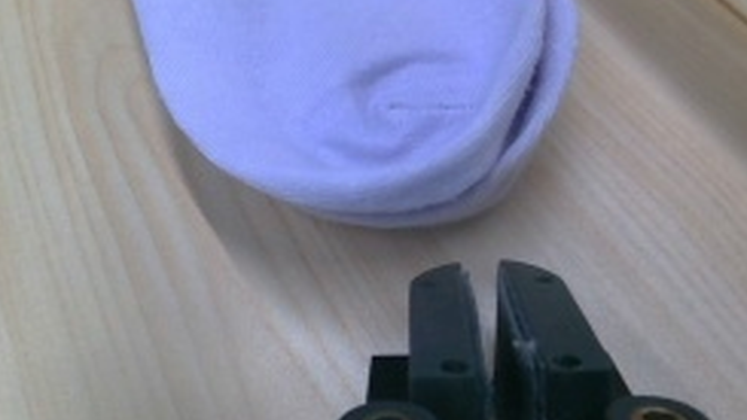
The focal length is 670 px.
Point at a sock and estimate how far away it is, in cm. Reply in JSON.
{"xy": [358, 38], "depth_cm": 14.0}
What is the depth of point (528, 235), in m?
0.127
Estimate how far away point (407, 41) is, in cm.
13.8
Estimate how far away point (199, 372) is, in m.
0.117
